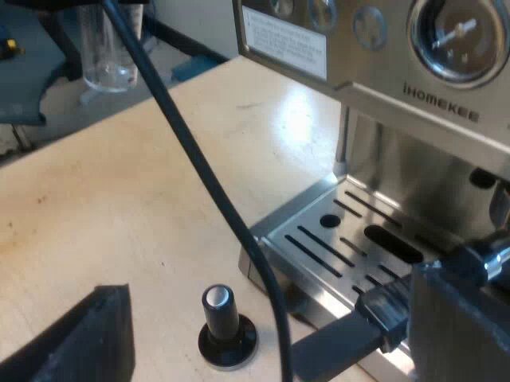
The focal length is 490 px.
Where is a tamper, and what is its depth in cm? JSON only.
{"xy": [227, 321], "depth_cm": 37.9}
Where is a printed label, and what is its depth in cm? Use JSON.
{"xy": [284, 40], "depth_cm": 27.2}
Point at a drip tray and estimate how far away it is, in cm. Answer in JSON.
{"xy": [319, 238], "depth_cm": 42.3}
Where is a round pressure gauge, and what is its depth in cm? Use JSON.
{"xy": [458, 36], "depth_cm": 19.2}
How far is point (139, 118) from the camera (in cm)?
68.9
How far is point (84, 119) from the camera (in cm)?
209.6
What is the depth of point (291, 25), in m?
0.26
